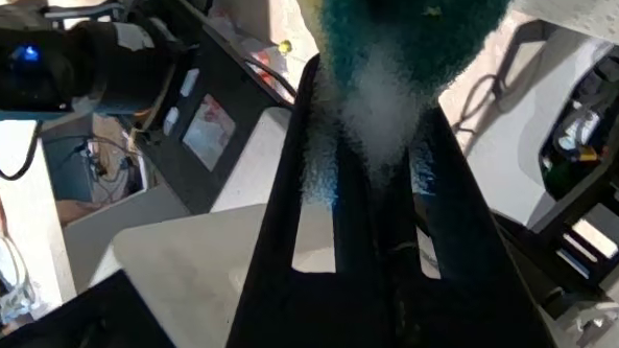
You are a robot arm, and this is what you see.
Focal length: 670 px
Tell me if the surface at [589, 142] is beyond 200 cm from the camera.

no

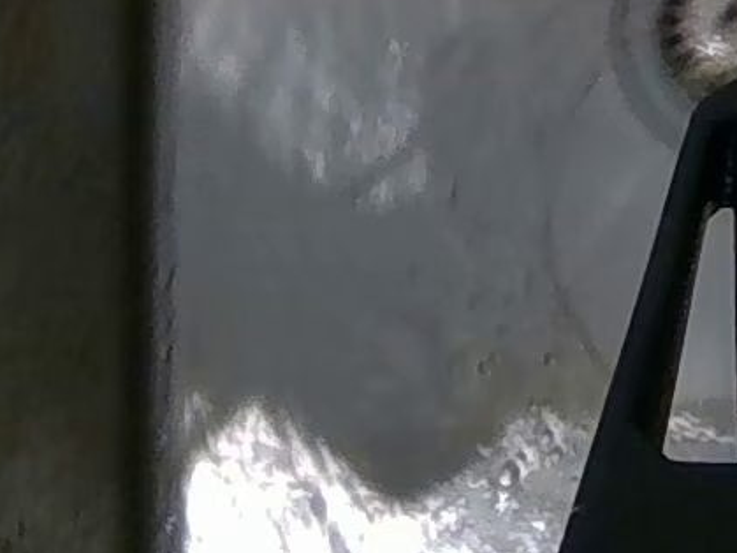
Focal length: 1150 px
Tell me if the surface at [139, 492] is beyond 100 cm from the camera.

no

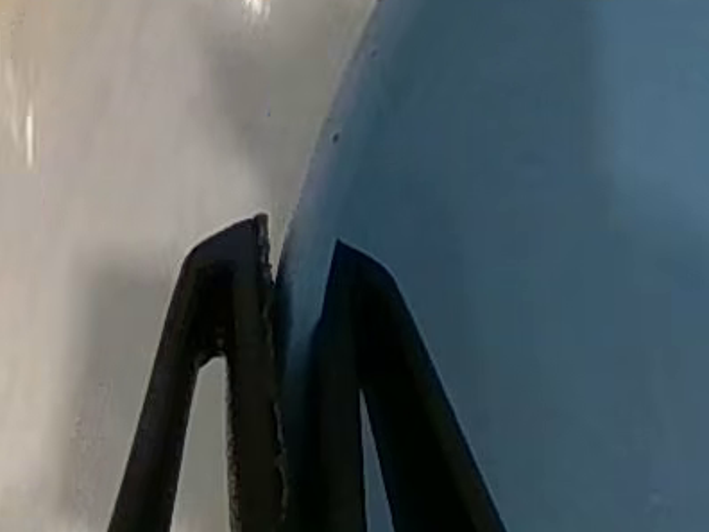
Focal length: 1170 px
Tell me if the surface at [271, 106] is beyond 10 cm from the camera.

yes

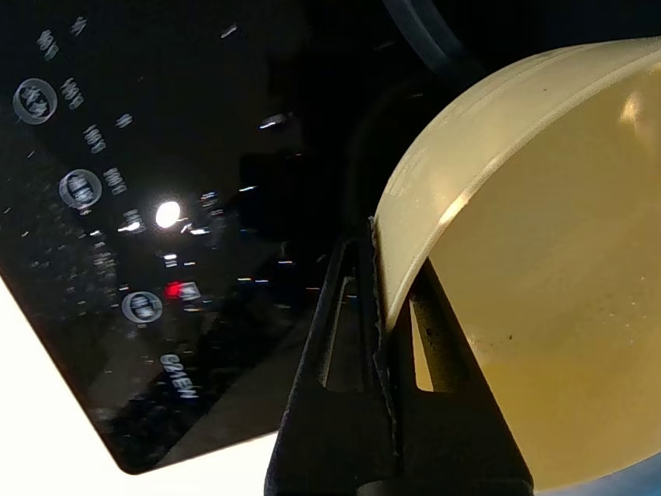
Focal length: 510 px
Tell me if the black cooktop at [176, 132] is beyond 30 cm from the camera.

no

